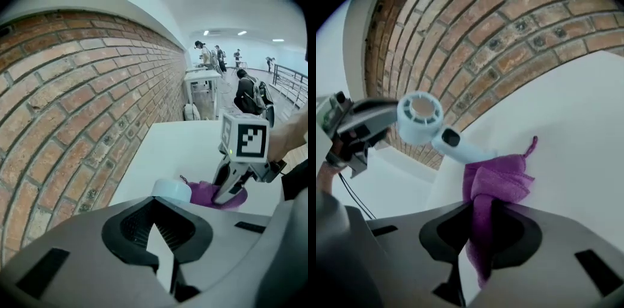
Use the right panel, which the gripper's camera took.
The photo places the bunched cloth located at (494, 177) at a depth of 4.0 inches.
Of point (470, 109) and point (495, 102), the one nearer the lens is point (495, 102).
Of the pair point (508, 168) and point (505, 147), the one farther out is point (505, 147).
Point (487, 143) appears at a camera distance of 10.6 inches.
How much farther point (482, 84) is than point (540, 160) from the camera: 5.8 inches.
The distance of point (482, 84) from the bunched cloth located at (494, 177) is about 12.6 inches.
